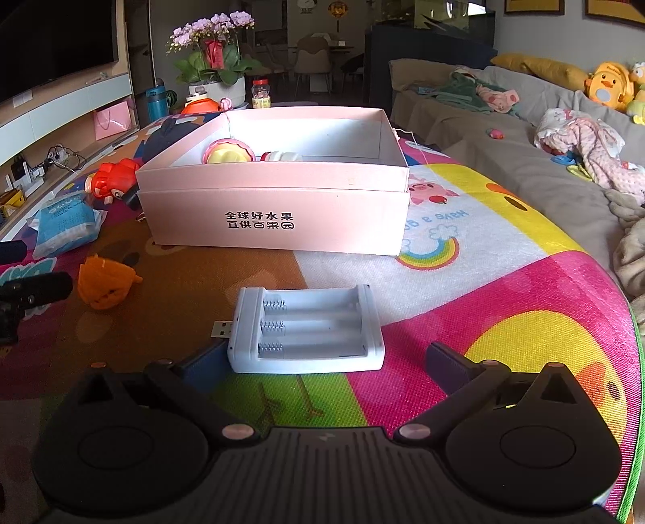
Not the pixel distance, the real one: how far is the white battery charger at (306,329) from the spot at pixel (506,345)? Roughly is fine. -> ~11 centimetres
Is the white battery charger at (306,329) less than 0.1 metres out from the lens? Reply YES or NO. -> NO
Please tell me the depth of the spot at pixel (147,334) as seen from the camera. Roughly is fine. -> ~16 centimetres
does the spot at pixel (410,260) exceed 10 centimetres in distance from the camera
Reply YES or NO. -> YES
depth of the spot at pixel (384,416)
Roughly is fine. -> ~13 centimetres
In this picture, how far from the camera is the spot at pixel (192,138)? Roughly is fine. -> ~25 centimetres
